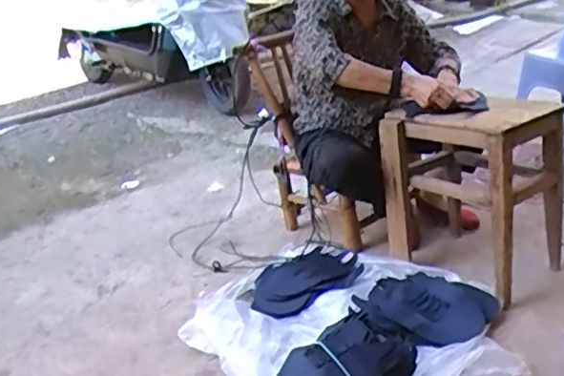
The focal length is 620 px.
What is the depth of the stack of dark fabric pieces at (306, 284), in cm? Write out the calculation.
Opposite edges: (251, 308), (362, 265)
True size: about 32.9 cm
Apparent size = sqrt((362 - 251)^2 + (308 - 265)^2) = 119 px
Distance = focal length * true size / apparent size = 620 * 32.9 / 119 = 171.4 cm
